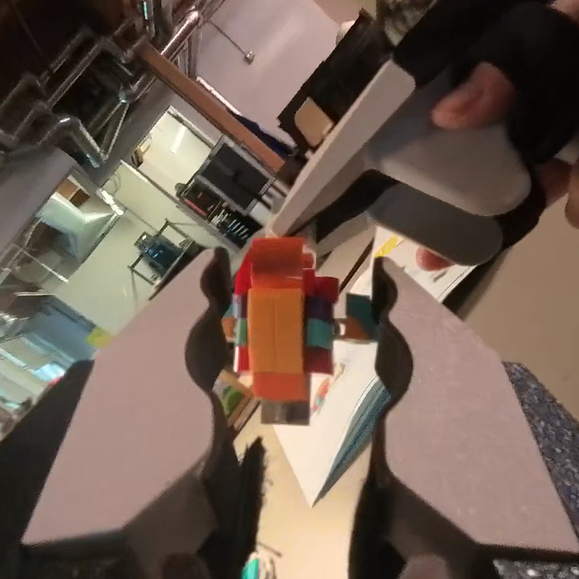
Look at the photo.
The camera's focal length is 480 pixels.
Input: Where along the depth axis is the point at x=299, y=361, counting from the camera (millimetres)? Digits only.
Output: 130
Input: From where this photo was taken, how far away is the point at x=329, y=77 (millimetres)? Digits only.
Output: 2116
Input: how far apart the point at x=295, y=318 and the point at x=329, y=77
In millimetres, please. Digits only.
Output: 2200
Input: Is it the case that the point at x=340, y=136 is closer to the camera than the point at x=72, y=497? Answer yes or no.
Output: No
